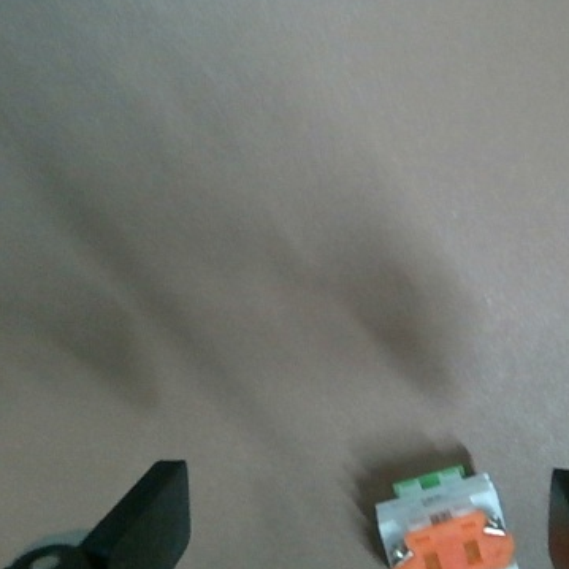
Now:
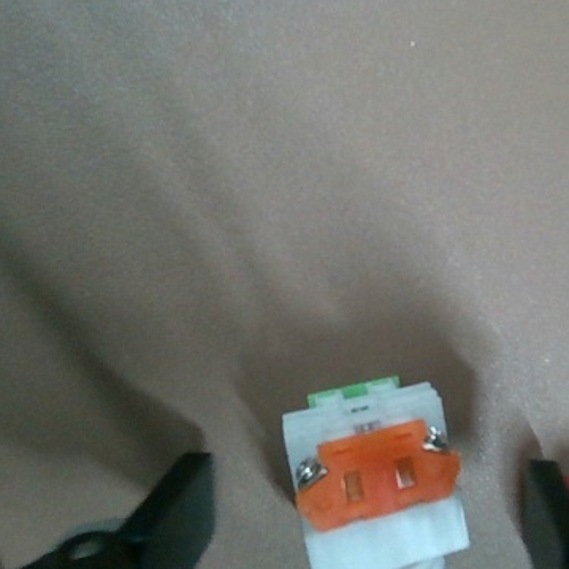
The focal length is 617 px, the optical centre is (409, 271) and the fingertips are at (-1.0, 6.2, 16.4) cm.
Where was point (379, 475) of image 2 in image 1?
[452, 554]
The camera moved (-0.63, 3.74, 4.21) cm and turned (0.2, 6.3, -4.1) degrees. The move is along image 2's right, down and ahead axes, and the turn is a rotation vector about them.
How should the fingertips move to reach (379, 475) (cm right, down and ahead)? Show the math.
In image 1: (452, 554)
Lens distortion: small
With the camera's turn undone = (452, 554) rotated by (-0.2, -6.3, 4.1) degrees = (364, 557)
Parallax in y = 557 - 475 = 82 px
Pixels from centre = 557 - 271 = 286 px
Depth = (focal length * move down - pixels from centre * move ahead) / parallax = (617 * 3.74 - 286 * 4.21) / 82 = (2307.58 - 1204.06) / 82 = 1103.52 / 82 = 13.5 cm
Right of the camera = (x - centre x) * depth / focal length = (379 - 409) * 13.5 / 617 = -0.7 cm
Down from the camera = (y - centre y) * depth / focal length = (475 - 271) * 13.5 / 617 = 4.5 cm
Offset = (right, down, depth) - fingertips = (-0.7, 4.5, 13.5) - (-1.0, 6.2, 16.4) = (0.3, -1.7, -2.9) cm
Between the fingers? no
